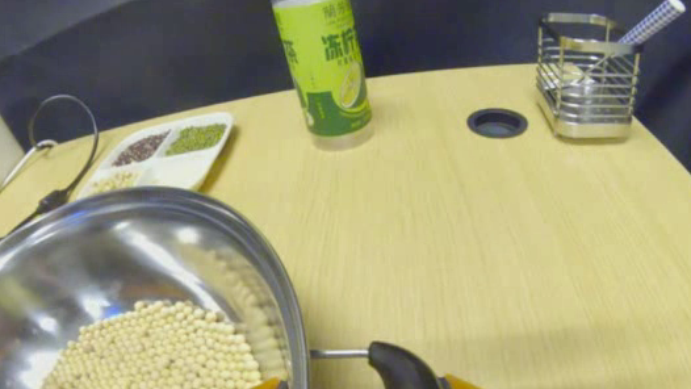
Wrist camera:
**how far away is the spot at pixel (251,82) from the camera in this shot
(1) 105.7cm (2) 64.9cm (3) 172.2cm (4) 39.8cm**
2

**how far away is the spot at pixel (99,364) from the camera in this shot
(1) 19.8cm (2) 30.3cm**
1

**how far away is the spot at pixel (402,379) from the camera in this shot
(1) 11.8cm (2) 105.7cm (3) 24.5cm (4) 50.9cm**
1

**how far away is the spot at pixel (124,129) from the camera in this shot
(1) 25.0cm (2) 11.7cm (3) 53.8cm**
3

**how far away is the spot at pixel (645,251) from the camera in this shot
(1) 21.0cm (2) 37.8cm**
1

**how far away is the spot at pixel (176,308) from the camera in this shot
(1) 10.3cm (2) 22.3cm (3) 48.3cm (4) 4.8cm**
2

